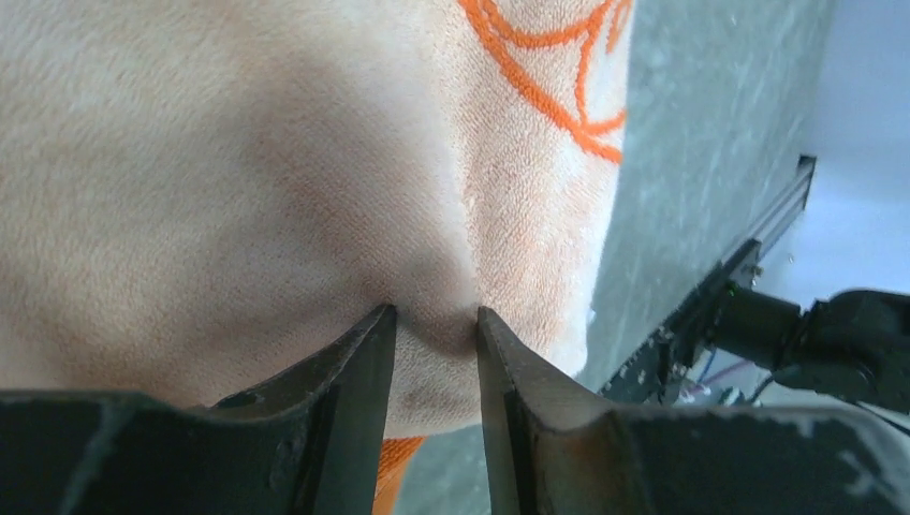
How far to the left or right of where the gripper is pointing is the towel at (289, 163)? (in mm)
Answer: Left by 35 mm.
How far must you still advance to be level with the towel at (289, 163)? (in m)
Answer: ~0.011 m.
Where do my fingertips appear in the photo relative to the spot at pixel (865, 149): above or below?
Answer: Below.
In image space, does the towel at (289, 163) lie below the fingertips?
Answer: No.
